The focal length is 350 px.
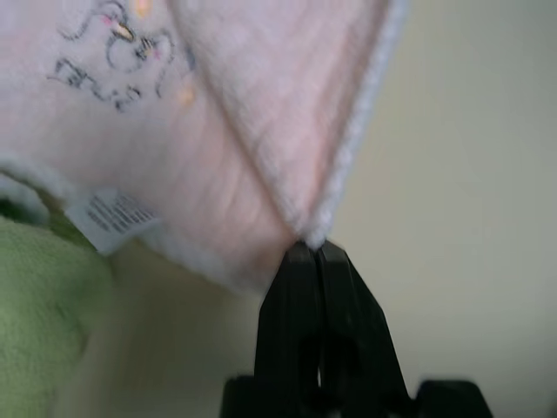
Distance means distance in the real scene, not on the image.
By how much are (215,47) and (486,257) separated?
0.183m

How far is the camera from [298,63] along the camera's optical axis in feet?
0.563

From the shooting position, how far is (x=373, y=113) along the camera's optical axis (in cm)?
18.3

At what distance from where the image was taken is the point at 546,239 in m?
0.199

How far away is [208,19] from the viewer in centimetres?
16.5

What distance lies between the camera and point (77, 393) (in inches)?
6.06

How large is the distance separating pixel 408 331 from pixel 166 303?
0.126 meters

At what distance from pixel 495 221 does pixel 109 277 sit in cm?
20.4

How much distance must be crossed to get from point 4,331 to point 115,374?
0.055 meters

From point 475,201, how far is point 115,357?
0.666 ft

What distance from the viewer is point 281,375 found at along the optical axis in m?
0.080

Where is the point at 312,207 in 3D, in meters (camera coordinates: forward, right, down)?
(0.152, 0.015, -0.002)

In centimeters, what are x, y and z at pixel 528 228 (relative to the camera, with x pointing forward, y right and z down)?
(19.8, 14.5, 1.0)

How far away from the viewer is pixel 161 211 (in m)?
0.166

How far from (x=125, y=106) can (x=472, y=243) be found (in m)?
0.197

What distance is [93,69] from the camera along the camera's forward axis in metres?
0.166

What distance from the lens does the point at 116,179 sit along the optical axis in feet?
0.540

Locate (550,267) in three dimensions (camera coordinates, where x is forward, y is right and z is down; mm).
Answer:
(200, 159, 33)
